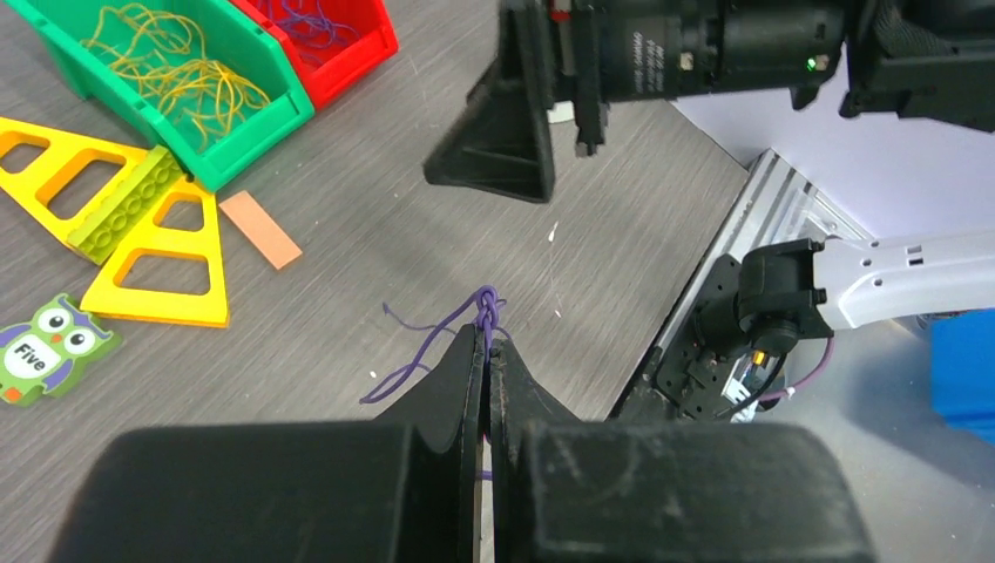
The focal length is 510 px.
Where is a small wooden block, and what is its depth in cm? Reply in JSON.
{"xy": [250, 217], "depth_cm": 42.4}
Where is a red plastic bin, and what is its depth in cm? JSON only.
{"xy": [330, 67], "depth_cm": 46.0}
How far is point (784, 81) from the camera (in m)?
0.234
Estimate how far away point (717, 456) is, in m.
0.033
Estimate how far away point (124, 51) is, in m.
0.435
